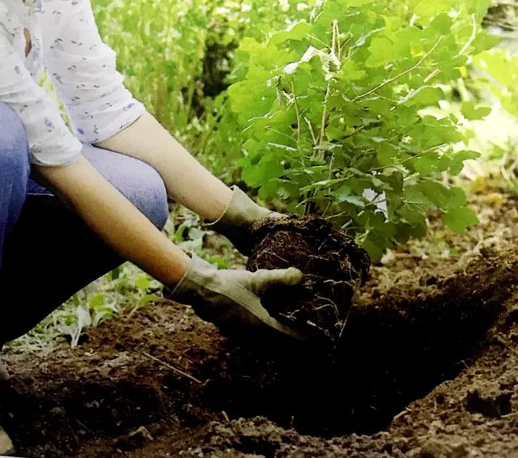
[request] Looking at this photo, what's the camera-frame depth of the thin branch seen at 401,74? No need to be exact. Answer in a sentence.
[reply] The camera is separated from the thin branch seen at 401,74 by 1.7 m.
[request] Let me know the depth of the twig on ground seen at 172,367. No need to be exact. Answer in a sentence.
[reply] Relative to the camera, the twig on ground seen at 172,367 sits at a depth of 1.7 m.
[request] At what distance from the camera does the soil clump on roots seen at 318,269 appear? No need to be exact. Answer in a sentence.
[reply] Looking through the camera, the soil clump on roots seen at 318,269 is about 1.7 m away.
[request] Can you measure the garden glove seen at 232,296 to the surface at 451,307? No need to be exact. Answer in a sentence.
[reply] The distance of the garden glove seen at 232,296 from the surface at 451,307 is about 0.4 m.
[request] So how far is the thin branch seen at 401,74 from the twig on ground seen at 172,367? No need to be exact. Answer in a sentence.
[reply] The segment joining the thin branch seen at 401,74 and the twig on ground seen at 172,367 has a length of 0.6 m.
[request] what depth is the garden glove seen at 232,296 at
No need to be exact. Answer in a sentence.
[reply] The distance from the camera to the garden glove seen at 232,296 is 1.6 m.
